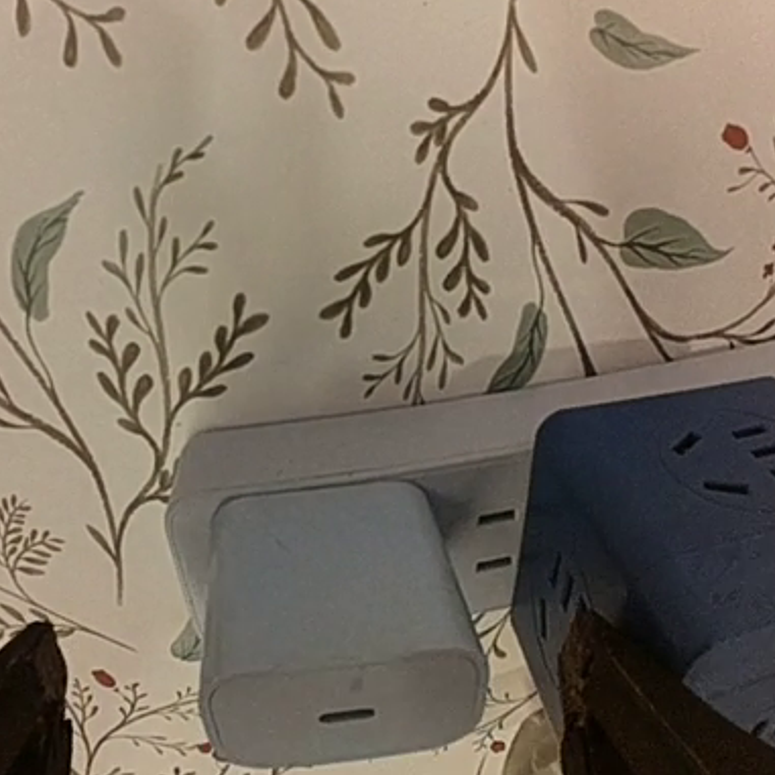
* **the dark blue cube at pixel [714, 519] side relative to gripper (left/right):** right
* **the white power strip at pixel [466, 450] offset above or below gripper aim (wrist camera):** 7 millimetres up
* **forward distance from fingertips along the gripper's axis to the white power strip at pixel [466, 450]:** 42 millimetres
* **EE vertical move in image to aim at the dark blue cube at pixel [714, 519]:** up
